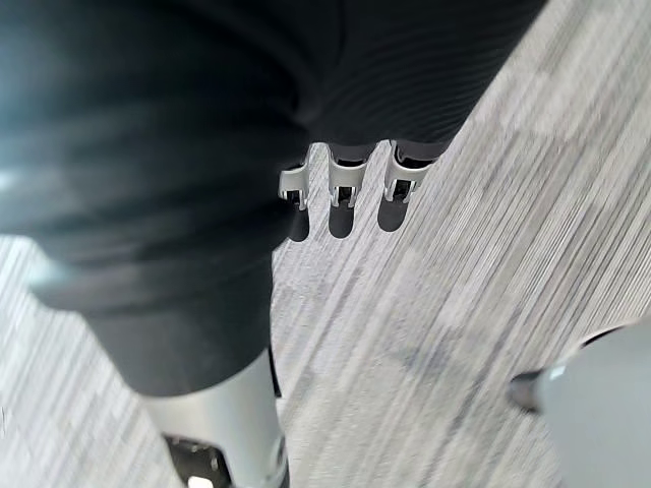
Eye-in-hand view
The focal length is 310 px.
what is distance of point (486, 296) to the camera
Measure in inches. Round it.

22 inches

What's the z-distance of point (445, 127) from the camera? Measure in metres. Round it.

0.09 metres

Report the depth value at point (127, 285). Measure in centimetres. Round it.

5 centimetres

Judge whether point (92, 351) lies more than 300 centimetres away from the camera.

nope

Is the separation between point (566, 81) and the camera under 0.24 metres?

nope

